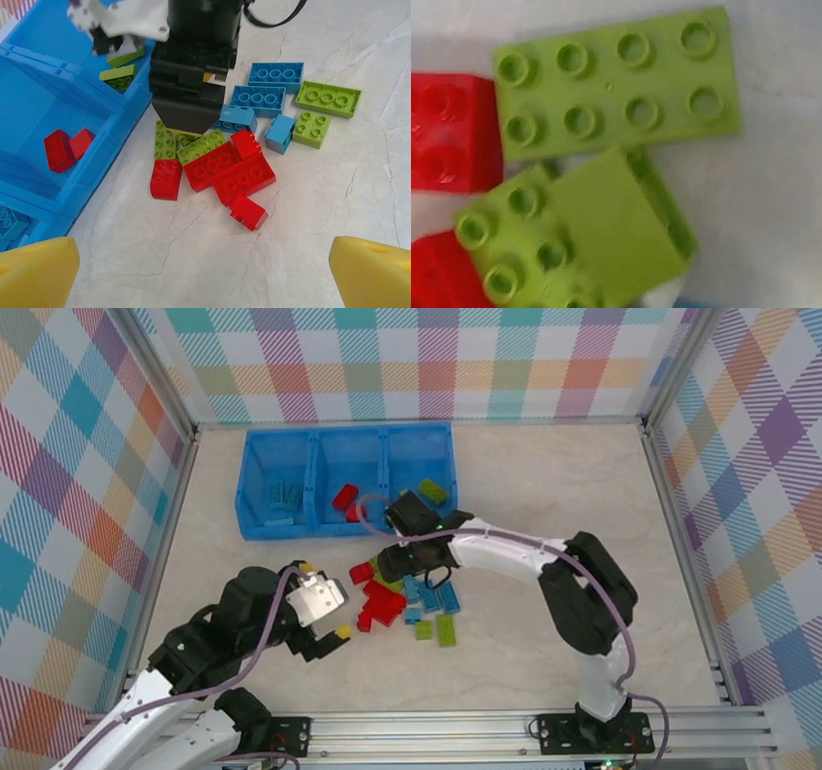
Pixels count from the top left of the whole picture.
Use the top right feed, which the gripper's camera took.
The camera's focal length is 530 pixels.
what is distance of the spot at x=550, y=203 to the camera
14.2 centimeters or so.
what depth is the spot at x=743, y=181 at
Estimated at 13.9 centimeters.
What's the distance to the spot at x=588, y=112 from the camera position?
About 13.6 centimeters from the camera.
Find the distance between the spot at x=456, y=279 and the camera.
It's 13.8 centimeters away.
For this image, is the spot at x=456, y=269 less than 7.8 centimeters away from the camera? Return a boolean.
False
